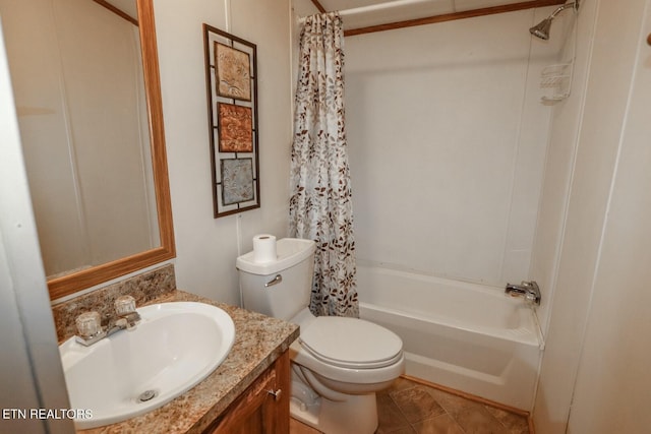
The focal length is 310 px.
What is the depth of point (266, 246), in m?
1.40
